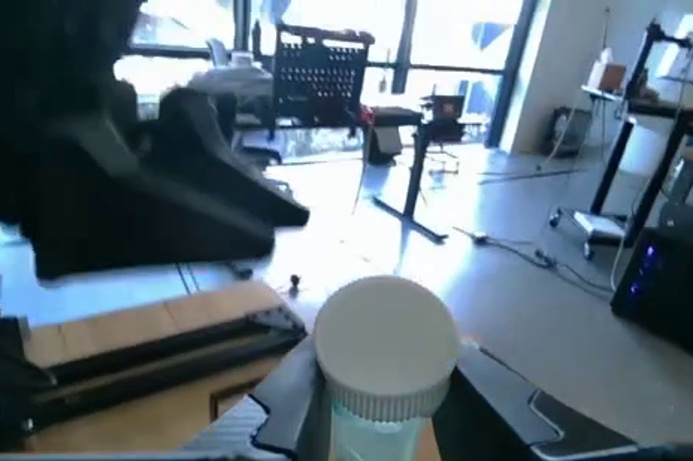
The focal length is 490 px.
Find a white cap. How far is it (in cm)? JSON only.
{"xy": [384, 327], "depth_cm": 9.3}
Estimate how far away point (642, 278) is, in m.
2.456
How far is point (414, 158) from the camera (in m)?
3.276
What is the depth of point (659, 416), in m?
1.879
